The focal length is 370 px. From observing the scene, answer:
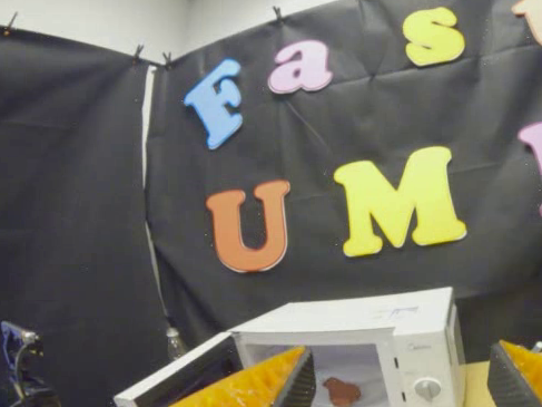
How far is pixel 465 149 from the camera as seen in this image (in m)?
0.874

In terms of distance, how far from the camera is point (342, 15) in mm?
1115

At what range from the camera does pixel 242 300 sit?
1091 millimetres

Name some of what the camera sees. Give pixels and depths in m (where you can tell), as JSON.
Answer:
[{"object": "white microwave", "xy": [393, 347], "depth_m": 0.500}, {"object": "door", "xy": [176, 375]}]

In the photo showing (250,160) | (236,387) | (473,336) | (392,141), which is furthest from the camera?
(250,160)

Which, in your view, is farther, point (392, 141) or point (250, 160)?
point (250, 160)

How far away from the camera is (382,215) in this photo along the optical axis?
0.971 metres

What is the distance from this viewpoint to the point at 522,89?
2.556ft

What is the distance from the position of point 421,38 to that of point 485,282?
889 millimetres

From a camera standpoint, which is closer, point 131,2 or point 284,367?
point 284,367

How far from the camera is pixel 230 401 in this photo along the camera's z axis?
0.105m

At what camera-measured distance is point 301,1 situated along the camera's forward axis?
49.73 inches

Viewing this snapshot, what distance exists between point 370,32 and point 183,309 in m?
1.238

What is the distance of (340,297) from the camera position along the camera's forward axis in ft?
3.253

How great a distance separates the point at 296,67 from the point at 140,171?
0.692m

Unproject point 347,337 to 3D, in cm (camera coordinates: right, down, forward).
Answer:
(11.5, 25.0, 54.2)

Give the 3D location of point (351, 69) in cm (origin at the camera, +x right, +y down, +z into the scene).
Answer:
(23.6, -49.6, 107.2)

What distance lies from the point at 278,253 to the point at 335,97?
0.579 metres
